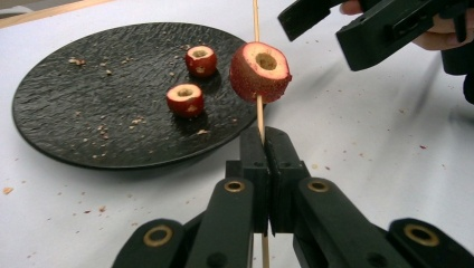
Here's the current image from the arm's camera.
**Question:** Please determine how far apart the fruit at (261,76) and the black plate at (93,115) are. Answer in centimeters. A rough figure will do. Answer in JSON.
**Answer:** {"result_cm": 15}

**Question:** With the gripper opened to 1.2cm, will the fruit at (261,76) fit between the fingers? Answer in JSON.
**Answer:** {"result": false}

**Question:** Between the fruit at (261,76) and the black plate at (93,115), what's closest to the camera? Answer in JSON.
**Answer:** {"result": "fruit"}

